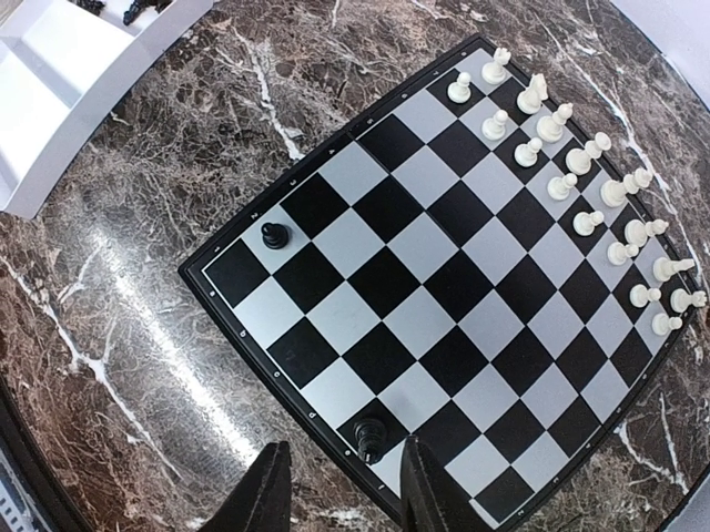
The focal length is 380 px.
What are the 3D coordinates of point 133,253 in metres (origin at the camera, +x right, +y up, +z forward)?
(-0.154, 0.010, 0.248)

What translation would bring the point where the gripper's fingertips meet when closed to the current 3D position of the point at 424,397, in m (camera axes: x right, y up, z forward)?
(0.046, -0.024, 0.117)

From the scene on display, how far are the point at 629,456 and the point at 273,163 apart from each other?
348 millimetres

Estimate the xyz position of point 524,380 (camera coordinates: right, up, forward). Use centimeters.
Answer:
(11.0, -7.0, 20.9)

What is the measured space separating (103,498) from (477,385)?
0.29 m

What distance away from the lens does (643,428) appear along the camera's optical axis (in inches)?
8.38

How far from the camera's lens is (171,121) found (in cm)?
26.2

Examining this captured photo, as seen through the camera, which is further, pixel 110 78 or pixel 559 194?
pixel 110 78

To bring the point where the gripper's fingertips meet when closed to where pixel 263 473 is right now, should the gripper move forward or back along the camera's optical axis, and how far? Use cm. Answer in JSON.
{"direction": "back", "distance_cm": 1.8}

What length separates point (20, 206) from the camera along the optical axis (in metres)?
0.24

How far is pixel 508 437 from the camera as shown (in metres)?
0.20

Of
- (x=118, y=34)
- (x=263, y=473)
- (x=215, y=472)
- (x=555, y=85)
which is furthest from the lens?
(x=118, y=34)

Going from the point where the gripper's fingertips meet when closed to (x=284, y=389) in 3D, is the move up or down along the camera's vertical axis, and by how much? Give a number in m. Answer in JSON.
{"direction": "down", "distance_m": 0.020}

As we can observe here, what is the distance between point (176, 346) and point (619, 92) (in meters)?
0.41

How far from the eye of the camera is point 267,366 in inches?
8.54

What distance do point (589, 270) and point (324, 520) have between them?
0.24 meters

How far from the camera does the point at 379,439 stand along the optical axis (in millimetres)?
205

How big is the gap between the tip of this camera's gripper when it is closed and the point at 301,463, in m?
0.15

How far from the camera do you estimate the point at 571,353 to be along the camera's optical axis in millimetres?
209

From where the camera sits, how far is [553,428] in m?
0.20

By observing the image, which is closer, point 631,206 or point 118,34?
point 631,206

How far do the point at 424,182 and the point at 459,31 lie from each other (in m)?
0.15

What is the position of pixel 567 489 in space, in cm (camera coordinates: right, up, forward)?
(16.2, -16.1, 21.1)

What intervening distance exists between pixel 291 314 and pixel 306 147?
115 mm

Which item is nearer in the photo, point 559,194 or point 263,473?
point 263,473

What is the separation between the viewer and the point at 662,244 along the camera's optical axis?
0.21 meters

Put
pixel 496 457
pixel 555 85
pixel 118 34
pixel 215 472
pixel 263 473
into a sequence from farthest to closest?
1. pixel 118 34
2. pixel 555 85
3. pixel 215 472
4. pixel 496 457
5. pixel 263 473
